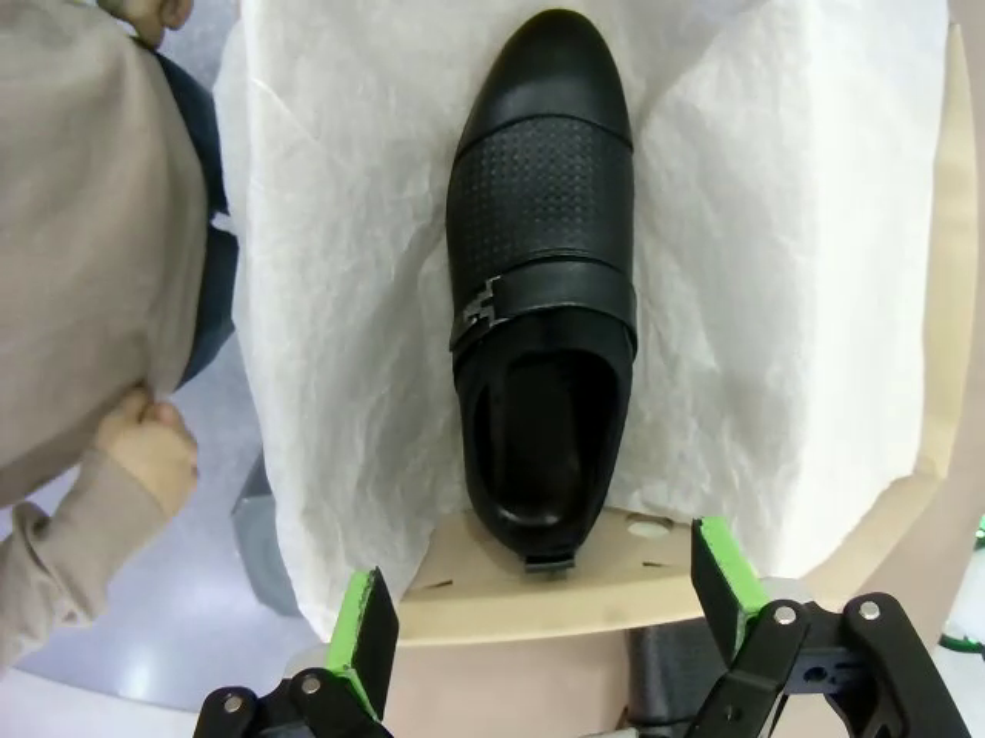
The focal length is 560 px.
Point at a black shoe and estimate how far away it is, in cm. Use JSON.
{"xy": [542, 172], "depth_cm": 23.7}
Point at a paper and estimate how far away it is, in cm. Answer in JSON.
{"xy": [785, 116], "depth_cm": 17.9}
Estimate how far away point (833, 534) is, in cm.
24.8
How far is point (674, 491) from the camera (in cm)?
28.9
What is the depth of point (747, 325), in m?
0.23
